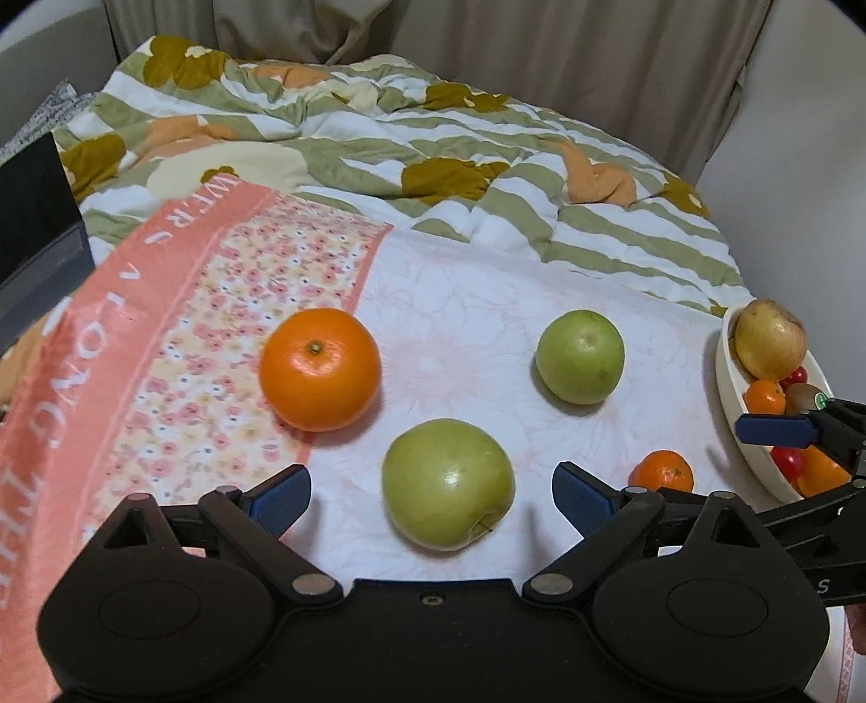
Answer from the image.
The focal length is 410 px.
Operator: Is it the big orange at (320, 369) or the yellowish apple at (769, 338) that's farther from the camera?
Robot: The yellowish apple
Operator: Is it the rumpled striped quilt at (487, 163) or the white bowl at (727, 389) that's farther from the camera?
Robot: The rumpled striped quilt
Operator: Tell me the width of the big orange at (320, 369) in the real world. Give it in cm. A rough figure will do.
Robot: About 6 centimeters
